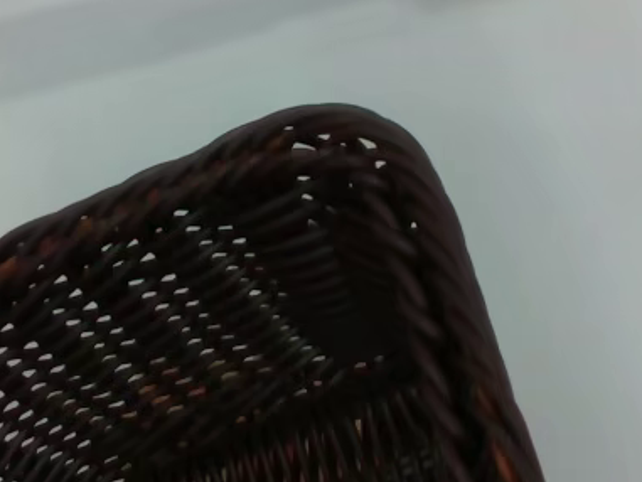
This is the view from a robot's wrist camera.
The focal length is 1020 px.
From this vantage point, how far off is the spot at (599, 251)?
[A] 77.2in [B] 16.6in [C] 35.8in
[B] 16.6in

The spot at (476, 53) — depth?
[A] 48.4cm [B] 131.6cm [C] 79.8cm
[A] 48.4cm

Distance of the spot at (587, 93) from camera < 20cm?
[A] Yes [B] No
[B] No

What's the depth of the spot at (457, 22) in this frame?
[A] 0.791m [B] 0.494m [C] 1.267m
[B] 0.494m

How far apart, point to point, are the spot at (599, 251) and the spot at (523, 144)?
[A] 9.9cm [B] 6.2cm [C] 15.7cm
[B] 6.2cm

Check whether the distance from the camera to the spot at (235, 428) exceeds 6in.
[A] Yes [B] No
[A] Yes

